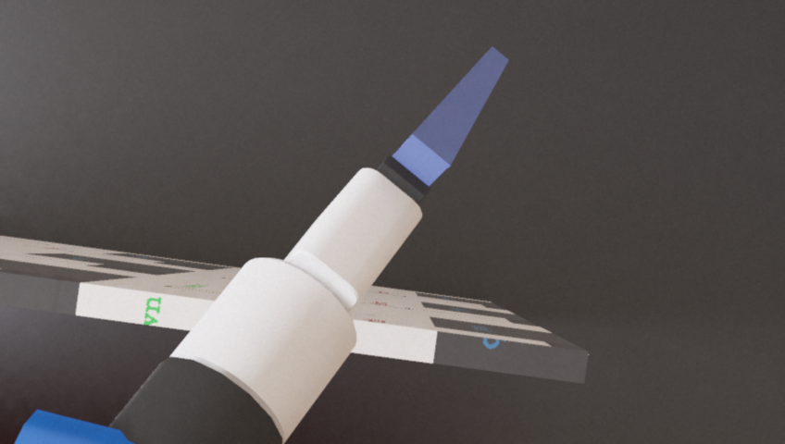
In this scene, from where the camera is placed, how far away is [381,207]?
67.7 cm

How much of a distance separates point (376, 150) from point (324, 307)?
1.259 m

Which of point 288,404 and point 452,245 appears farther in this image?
point 452,245

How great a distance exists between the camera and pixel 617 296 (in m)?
1.910

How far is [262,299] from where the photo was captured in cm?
65.5

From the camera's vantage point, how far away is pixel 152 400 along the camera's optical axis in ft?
2.058

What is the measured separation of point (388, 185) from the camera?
0.683 meters

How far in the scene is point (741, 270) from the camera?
1.910 m

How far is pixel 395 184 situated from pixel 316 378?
0.309 feet

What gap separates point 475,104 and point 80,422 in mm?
225

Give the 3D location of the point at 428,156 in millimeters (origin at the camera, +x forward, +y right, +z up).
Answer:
(667, 15, 28)

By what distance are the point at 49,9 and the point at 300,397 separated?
1.366 meters

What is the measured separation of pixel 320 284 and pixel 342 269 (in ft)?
0.039

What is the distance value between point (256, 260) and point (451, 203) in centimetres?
124.4

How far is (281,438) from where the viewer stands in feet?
2.114

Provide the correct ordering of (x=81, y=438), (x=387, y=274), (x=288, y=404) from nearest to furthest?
(x=81, y=438), (x=288, y=404), (x=387, y=274)

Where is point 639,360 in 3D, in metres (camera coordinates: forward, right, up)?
(1.908, 0.304, -0.171)

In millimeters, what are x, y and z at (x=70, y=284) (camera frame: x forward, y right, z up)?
(953, -198, -39)

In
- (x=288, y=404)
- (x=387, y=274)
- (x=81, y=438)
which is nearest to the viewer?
(x=81, y=438)

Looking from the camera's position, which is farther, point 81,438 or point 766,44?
point 766,44

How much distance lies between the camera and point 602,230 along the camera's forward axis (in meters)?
1.911

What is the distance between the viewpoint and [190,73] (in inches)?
75.40

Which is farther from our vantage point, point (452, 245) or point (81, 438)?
point (452, 245)
